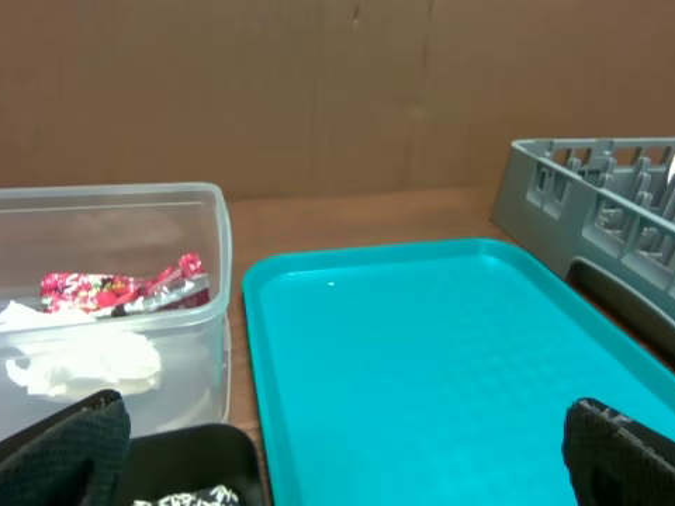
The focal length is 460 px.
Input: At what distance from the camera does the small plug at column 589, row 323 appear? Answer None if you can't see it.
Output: None
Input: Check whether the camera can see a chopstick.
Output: No.
